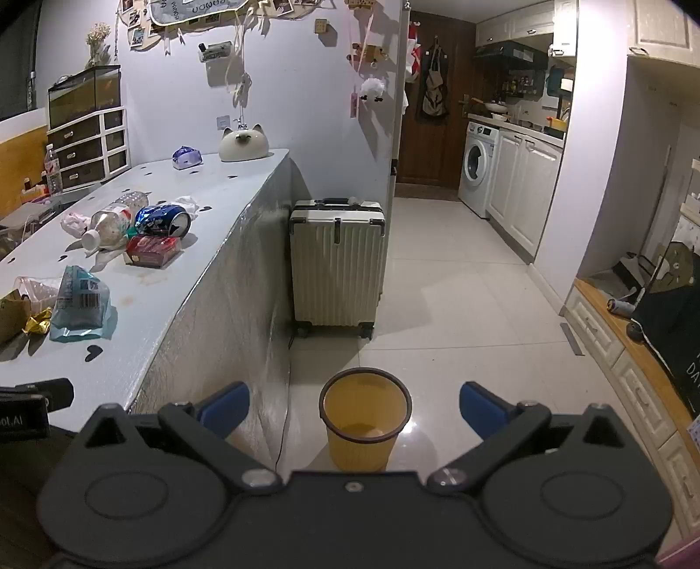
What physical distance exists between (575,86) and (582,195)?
2.171 ft

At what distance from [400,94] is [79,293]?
1.216m

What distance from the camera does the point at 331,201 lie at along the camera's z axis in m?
1.233

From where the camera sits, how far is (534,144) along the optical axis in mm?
1756

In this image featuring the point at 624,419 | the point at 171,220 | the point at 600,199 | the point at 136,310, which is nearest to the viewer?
the point at 136,310

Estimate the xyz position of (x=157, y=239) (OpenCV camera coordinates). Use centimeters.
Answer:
(-31.1, -10.2, 43.2)

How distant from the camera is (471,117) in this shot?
2.656m

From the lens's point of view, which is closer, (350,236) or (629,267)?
(350,236)

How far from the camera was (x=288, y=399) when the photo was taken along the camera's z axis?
1129mm

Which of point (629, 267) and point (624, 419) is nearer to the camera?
point (624, 419)

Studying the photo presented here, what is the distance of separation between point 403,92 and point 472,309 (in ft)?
3.643

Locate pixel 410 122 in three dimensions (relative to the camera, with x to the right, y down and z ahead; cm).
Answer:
(53.6, -184.0, 290.3)

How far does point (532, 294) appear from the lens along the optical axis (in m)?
1.776

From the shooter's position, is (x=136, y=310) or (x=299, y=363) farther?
(x=299, y=363)

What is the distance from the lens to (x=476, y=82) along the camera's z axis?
2.626 metres

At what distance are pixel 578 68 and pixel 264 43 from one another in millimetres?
1631

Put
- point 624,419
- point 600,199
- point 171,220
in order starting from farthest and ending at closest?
point 600,199, point 624,419, point 171,220

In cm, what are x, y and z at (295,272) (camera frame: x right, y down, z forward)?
(-23.5, -12.1, 122.6)

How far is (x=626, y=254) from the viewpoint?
1359 mm

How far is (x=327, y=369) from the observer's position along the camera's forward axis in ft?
4.179

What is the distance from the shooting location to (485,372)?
128.3 centimetres

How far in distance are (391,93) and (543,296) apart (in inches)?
57.28

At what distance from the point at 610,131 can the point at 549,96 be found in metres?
1.437
